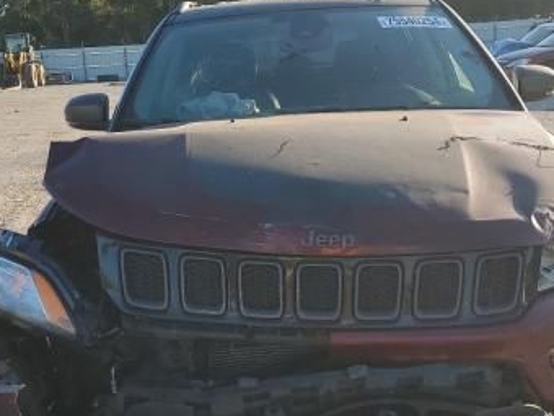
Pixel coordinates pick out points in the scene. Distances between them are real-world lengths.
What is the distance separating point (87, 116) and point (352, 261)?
233 centimetres

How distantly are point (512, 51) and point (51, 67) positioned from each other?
112 ft

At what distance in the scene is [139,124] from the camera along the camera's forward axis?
3.61 meters

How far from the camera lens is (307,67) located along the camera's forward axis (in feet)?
12.6

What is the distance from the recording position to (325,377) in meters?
2.23

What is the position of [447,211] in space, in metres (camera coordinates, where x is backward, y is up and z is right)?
(-2.33, -0.01, 0.49)

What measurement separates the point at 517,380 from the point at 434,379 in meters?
0.28

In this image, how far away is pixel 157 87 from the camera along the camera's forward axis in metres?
3.92

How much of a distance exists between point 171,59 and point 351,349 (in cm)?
221

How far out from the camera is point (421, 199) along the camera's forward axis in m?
2.37

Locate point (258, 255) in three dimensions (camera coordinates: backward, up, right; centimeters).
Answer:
(-231, -14, -5)

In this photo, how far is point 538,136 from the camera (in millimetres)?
3030

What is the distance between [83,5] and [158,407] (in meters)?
74.4

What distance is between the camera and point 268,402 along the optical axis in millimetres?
2213

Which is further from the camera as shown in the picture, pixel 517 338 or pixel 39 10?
pixel 39 10

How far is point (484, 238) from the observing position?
2.28 metres

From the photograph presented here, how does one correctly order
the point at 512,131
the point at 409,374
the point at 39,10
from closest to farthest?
the point at 409,374
the point at 512,131
the point at 39,10

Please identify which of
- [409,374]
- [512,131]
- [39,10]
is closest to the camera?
[409,374]

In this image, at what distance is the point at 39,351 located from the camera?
252cm

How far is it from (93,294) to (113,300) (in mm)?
88

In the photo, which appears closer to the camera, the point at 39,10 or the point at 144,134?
the point at 144,134

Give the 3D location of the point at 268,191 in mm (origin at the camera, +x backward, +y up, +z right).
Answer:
(-2442, 47, -27)
